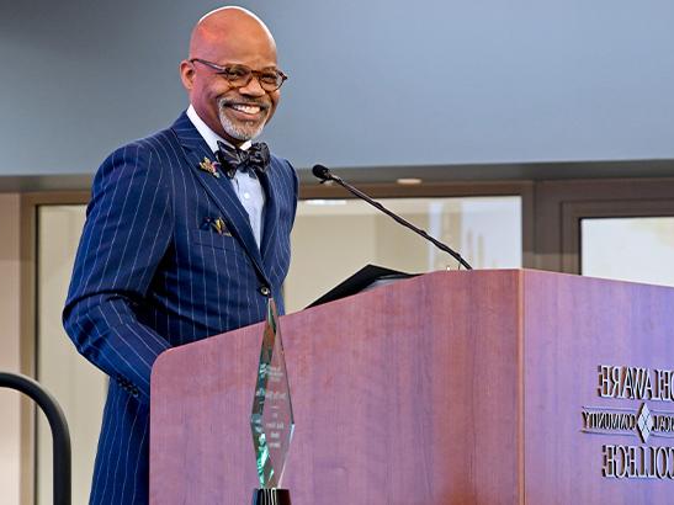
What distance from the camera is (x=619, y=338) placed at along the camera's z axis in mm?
4229

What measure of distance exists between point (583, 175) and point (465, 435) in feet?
29.5

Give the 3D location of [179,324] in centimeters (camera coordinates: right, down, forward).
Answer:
(-27, 13, 505)

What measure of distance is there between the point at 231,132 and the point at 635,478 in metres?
1.45

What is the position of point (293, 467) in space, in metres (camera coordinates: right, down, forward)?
(-0.06, 0.31, 4.14)

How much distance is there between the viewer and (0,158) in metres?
12.6

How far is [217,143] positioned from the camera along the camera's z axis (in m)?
5.44

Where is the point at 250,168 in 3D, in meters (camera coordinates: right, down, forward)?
(-0.16, -0.16, 5.45)

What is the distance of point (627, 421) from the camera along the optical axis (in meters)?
4.21

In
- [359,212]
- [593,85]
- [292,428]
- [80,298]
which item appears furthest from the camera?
[359,212]

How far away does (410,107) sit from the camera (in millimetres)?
11841

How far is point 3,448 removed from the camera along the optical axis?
14571 mm

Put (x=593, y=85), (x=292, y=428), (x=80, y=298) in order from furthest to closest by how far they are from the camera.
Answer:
(x=593, y=85) → (x=80, y=298) → (x=292, y=428)

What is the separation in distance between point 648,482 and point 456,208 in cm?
948

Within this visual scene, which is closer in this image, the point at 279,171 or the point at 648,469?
the point at 648,469

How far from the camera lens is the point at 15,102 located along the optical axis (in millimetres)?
12497

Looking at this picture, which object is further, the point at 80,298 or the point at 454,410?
the point at 80,298

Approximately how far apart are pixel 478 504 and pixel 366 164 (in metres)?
8.08

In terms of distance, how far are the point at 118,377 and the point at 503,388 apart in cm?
100

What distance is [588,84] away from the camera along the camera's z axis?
11.5m

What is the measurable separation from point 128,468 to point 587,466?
103 centimetres

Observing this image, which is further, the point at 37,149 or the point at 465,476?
the point at 37,149

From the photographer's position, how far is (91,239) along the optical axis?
504 cm
